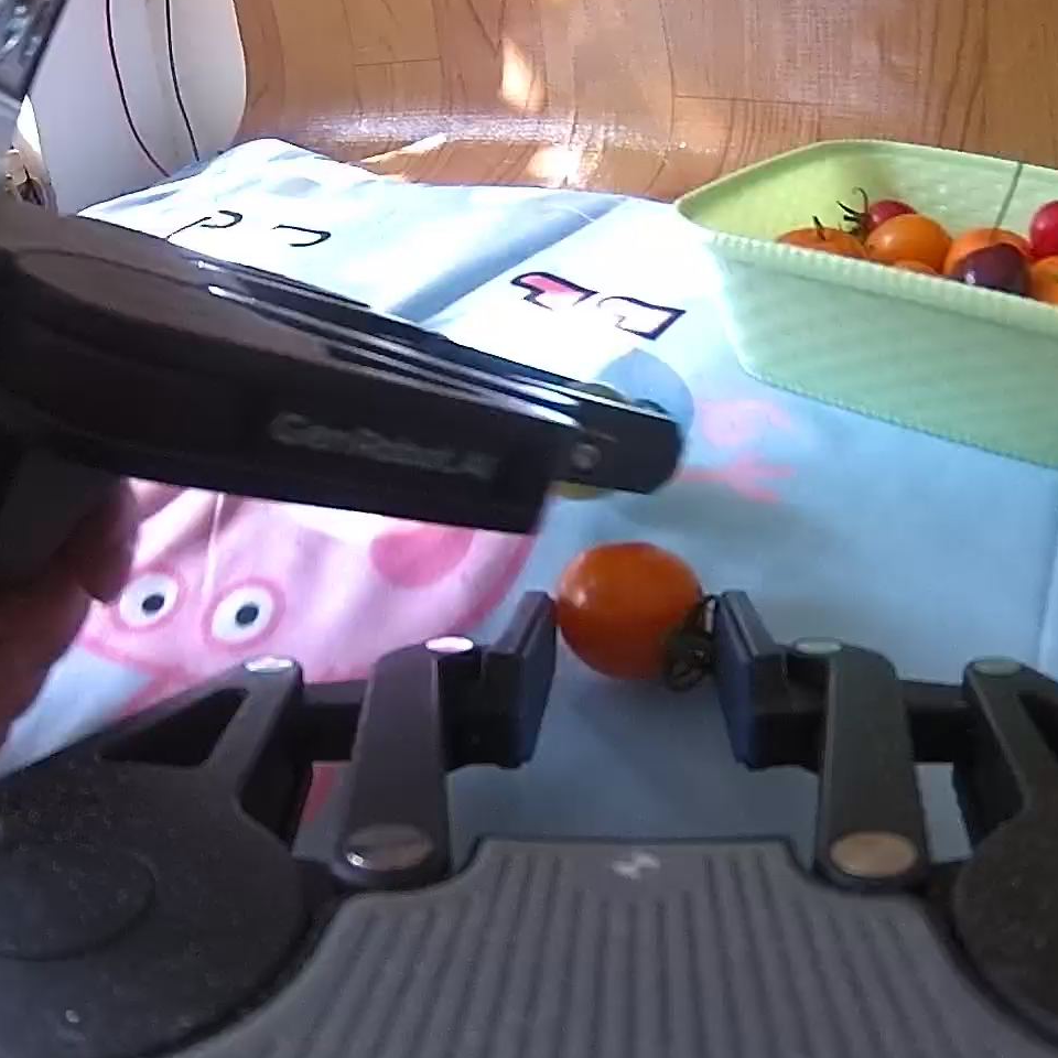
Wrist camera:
how wide is the orange-red tomato at (629, 608), more than 4 centimeters? (yes/no) Answer: no
Guess how far the orange-red tomato at (629, 608) is from the lens. I need it in centimeters. Leave out the unit. Answer: 13.7
How far does the pale green bowl at (958, 362) lie from the point of view of this shot (centimeters)? Leave out the unit. Answer: 20.7
